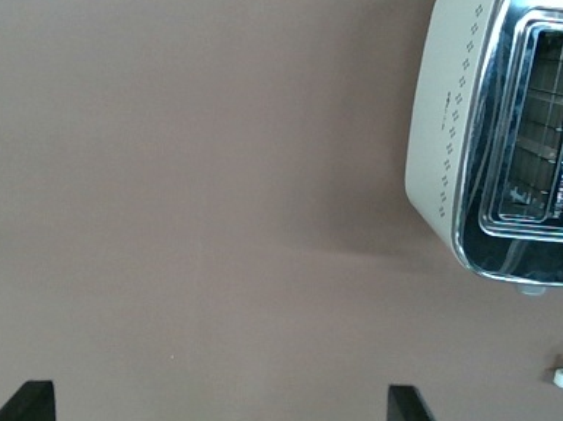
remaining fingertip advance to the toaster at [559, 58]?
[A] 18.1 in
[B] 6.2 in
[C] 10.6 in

[C]

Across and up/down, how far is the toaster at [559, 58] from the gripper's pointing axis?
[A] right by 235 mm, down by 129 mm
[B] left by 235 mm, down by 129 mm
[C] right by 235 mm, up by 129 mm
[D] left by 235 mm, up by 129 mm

[C]

